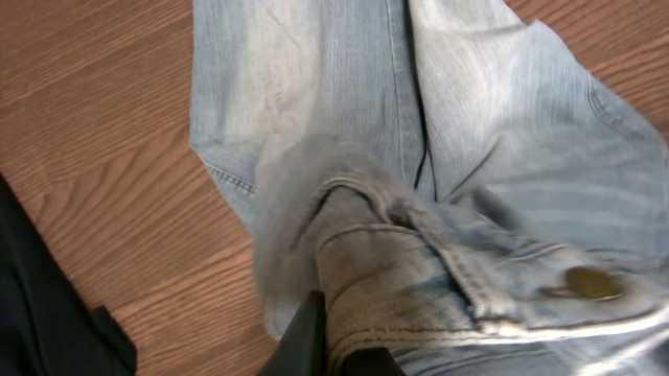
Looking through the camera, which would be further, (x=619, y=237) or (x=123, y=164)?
(x=123, y=164)

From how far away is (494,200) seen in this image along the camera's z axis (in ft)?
0.864

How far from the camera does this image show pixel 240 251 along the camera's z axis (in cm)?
30.6

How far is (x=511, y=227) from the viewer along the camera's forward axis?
26.4 centimetres

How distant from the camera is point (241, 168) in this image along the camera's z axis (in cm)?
27.6

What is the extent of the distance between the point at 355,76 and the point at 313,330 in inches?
9.01

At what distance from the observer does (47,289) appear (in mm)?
295

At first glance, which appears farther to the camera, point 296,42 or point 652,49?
point 652,49

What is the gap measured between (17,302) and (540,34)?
1.609 feet

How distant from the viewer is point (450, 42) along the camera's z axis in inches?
10.16

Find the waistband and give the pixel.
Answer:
(419, 260)

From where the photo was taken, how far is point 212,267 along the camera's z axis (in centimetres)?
30.5

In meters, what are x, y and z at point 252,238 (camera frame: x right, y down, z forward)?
(-0.076, 0.045, 0.306)

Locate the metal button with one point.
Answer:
(589, 282)

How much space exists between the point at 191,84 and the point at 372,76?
0.551 feet

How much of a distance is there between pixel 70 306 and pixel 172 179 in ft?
0.465

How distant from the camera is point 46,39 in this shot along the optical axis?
1.023 ft

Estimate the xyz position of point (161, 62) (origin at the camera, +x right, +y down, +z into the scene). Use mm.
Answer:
(-162, -118, 312)
